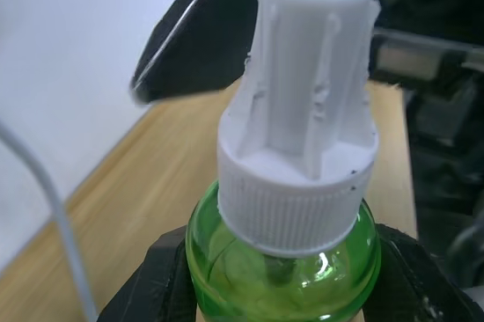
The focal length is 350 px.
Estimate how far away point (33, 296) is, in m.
0.21
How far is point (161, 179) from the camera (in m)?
0.29
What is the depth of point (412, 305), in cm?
6.3
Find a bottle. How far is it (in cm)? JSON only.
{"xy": [283, 247], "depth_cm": 6.0}
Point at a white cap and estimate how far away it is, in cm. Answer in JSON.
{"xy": [298, 137], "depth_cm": 5.4}
